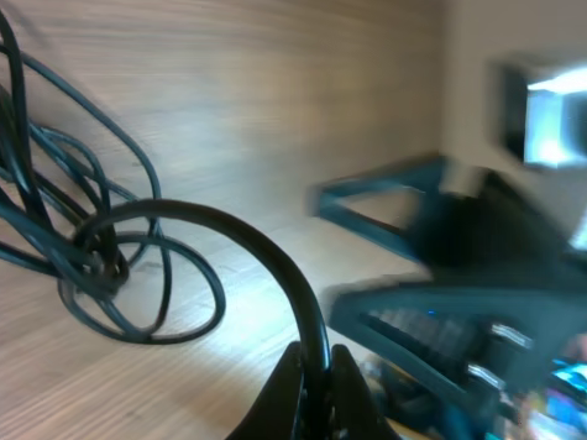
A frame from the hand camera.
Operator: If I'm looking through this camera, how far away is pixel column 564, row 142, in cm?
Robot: Pixel column 564, row 142 sits about 14.3 centimeters away.
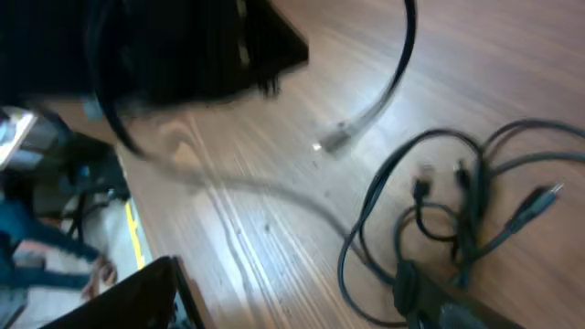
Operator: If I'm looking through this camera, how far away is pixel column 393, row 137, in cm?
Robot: Pixel column 393, row 137 sits about 37.7 centimeters away.
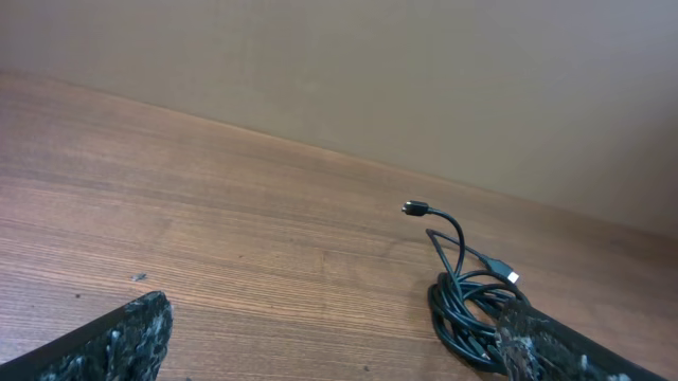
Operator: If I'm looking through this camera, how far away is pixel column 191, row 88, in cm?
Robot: Pixel column 191, row 88 sits about 56.3 centimeters away.
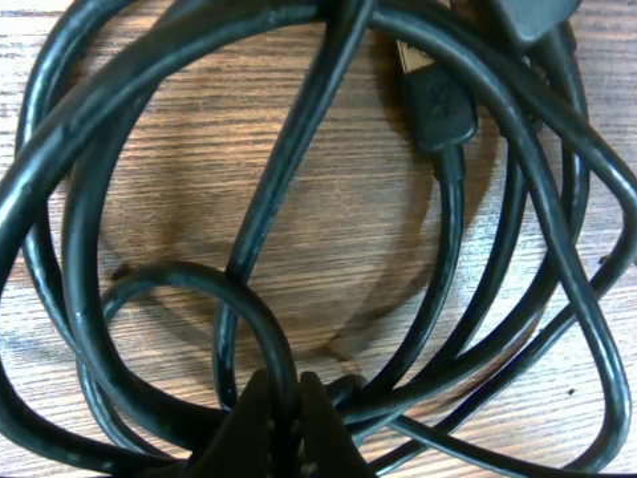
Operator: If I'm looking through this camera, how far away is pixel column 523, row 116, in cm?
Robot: Pixel column 523, row 116 sits about 9.7 centimeters away.
